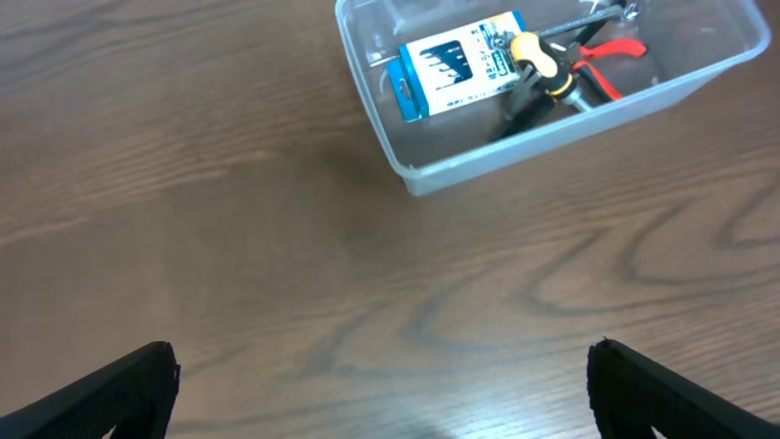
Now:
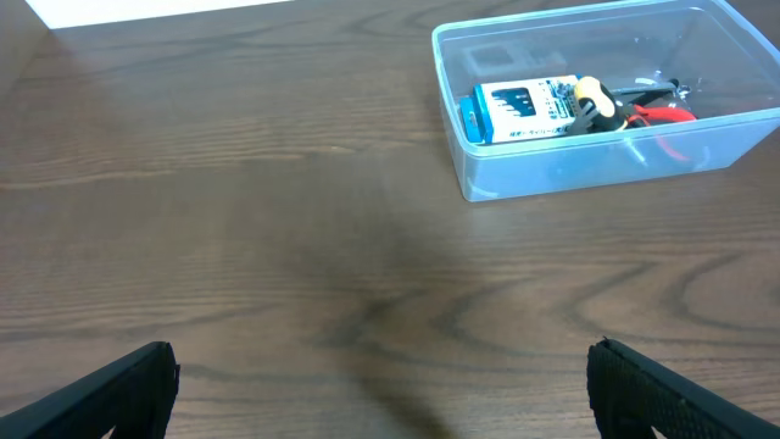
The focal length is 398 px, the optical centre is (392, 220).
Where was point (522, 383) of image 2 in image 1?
[490, 376]
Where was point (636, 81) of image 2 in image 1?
[580, 1]
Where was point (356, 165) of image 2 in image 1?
[288, 171]
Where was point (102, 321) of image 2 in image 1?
hidden
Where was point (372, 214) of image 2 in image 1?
[317, 227]
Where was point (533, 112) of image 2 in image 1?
[469, 73]
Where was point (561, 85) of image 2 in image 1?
[497, 34]
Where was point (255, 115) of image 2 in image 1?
[158, 125]
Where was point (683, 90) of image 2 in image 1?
[631, 12]
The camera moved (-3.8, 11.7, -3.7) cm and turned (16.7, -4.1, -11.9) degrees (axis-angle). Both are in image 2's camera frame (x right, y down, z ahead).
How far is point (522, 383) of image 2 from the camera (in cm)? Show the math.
Match in image 1: (490, 376)
Lens distortion: small
With the camera's turn undone = (490, 376) rotated by (-16.7, 4.1, 11.9) degrees = (487, 562)
Parallax in y = 562 - 383 = 179 px
Pixels from centre = 562 - 220 = 342 px
Depth = (focal length * move down - pixels from centre * move ahead) / parallax = (398 * 11.7 - 342 * (-3.7)) / 179 = (4656.6 - (-1265.4)) / 179 = 5922 / 179 = 33.1 cm
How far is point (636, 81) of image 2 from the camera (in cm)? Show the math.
Match in image 1: (580, 1)
Lens distortion: small
With the camera's turn undone = (580, 1) rotated by (-16.7, 4.1, 11.9) degrees = (624, 171)
Parallax in y = 171 - 81 = 90 px
Pixels from centre = 171 - 220 = -49 px
Depth = (focal length * move down - pixels from centre * move ahead) / parallax = (398 * 11.7 - (-49) * (-3.7)) / 90 = (4656.6 - 181.3) / 90 = 4475.3 / 90 = 49.7 cm
